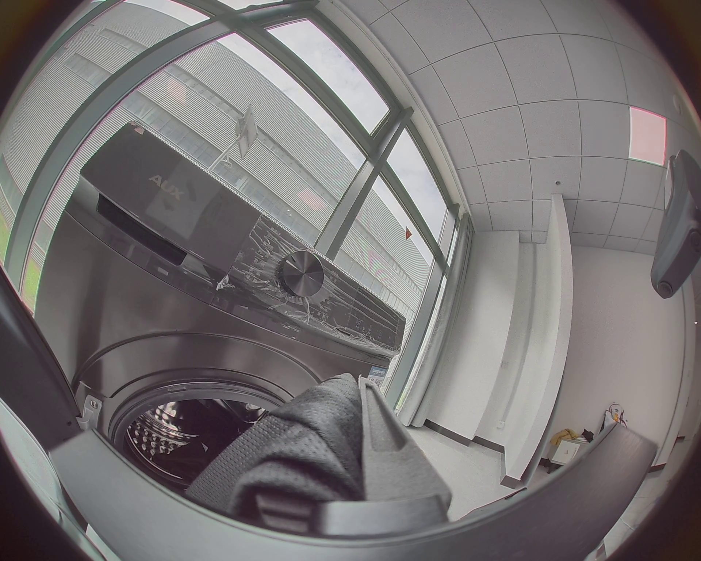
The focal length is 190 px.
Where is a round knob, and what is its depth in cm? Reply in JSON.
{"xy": [302, 274], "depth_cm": 23.0}
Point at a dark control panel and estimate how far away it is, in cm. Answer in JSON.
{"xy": [218, 228], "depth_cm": 17.1}
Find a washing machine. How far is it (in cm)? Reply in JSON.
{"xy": [183, 314], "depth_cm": 15.7}
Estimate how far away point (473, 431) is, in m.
1.533
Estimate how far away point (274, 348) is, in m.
0.228
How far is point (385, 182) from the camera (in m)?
1.459
